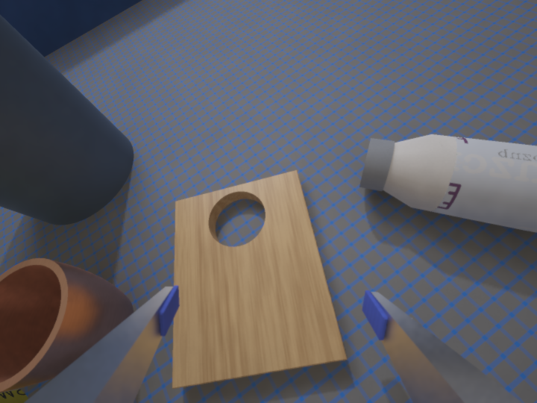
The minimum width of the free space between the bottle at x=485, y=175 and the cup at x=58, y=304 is 6.2 inches.
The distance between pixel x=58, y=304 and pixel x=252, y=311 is 4.8 inches.
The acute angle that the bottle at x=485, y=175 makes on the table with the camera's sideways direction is 20 deg.
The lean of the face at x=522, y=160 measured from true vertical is 89 deg.
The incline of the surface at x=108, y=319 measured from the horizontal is 80 deg.
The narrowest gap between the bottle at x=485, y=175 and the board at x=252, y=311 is 1.3 inches.
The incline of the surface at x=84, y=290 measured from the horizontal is 87 deg.
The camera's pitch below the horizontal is 61 deg.
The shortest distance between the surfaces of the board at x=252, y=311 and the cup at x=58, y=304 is 1.2 inches.
